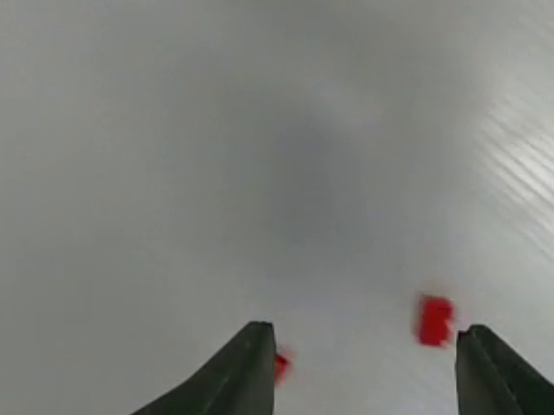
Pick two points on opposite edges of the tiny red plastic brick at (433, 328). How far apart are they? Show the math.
Physical size ≈ 1.9 cm
Edge pixels: (431, 347), (438, 296)
Size in the image = √((438 − 431)² + (347 − 296)²) = 51 px
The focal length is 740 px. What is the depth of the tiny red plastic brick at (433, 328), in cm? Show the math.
Distance = focal length × physical size ÷ size in the image = 740 × 1.9 ÷ 51 = 27.6 cm
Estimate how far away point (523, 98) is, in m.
0.250
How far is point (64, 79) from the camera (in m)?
0.257
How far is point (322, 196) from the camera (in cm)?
26.0
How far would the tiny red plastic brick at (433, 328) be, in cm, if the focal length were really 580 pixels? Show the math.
Distance = focal length × physical size ÷ size in the image = 580 × 1.9 ÷ 51 = 21.6 cm
